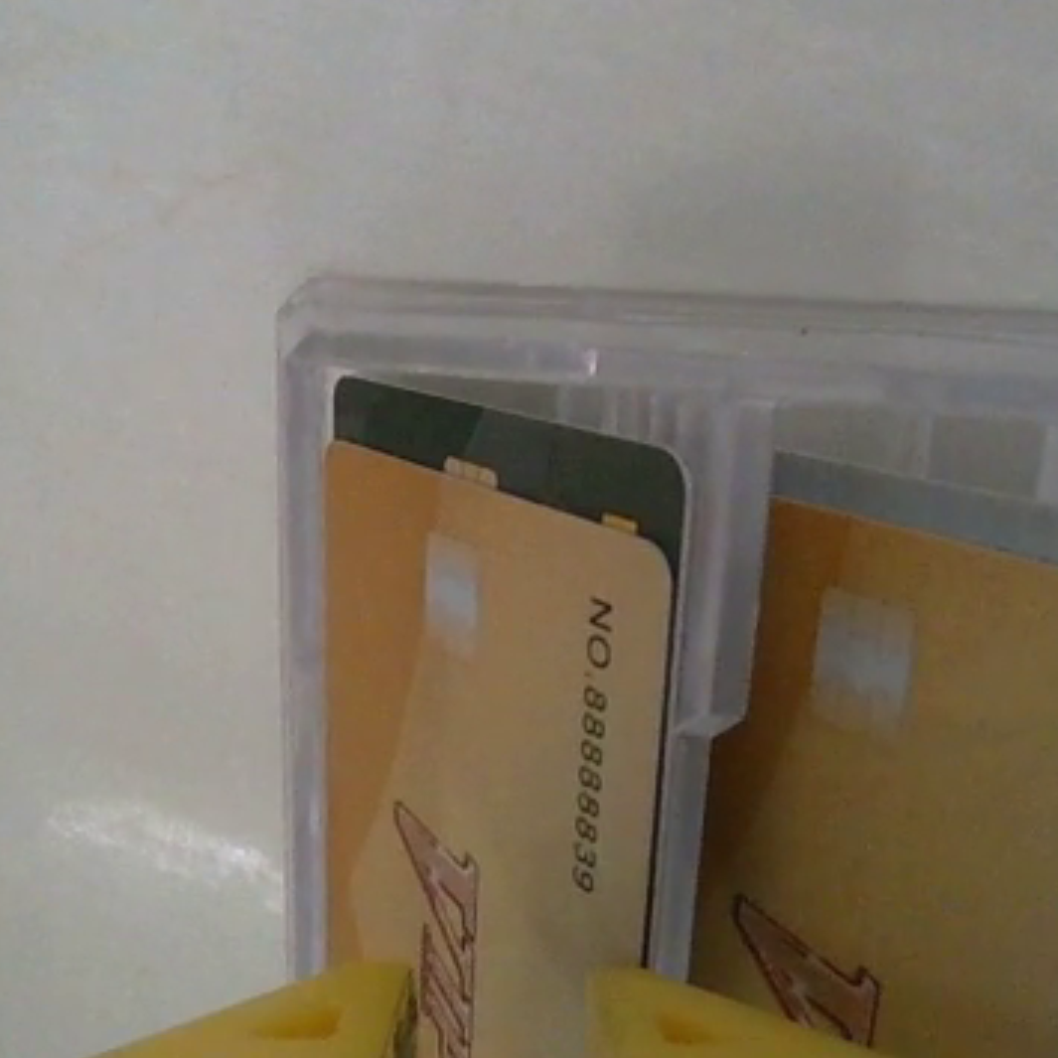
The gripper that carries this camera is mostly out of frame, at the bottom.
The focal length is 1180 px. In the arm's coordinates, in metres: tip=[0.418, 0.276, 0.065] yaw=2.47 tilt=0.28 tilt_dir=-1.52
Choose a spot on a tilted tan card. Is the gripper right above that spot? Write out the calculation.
Tilted tan card: at (520, 749)
Where the gripper would land: (515, 968)
Gap right in the image ≈ 0.000 m
Gap up in the image ≈ 0.019 m
Image right, in the arm's axes = (cos(yaw), sin(yaw)) = (cos(2.47), sin(2.47)) = (-0.783, 0.622)
Image up, in the arm's axes = (-sin(yaw), cos(yaw)) = (-0.622, -0.783)
Move = gap right * image right + gap up * image up = 0.000 * (-0.783, 0.622) + 0.019 * (-0.622, -0.783) = (-0.012, -0.015) m
New position = tip + move = (0.418, 0.276) + (-0.012, -0.015) = (0.406, 0.261) m
Distance to move = sqrt((-0.012)^2 + (-0.015)^2) = 0.019 m
Lined up (within 0.02 m)? 0.019 < 0.02, so yes
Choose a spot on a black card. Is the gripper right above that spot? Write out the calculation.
Black card: at (534, 451)
Where the gripper would land: (515, 968)
Gap right in the image ≈ 0.001 m
Gap up in the image ≈ 0.044 m
Image right, in the arm's axes = (cos(yaw), sin(yaw)) = (cos(2.47), sin(2.47)) = (-0.783, 0.622)
Image up, in the arm's axes = (-sin(yaw), cos(yaw)) = (-0.622, -0.783)
Move = gap right * image right + gap up * image up = 0.001 * (-0.783, 0.622) + 0.044 * (-0.622, -0.783) = (-0.028, -0.034) m
New position = tip + move = (0.418, 0.276) + (-0.028, -0.034) = (0.390, 0.242) m
Distance to move = sqrt((-0.028)^2 + (-0.034)^2) = 0.044 m
Lined up (within 0.02 m)? 0.044 >= 0.02, so no
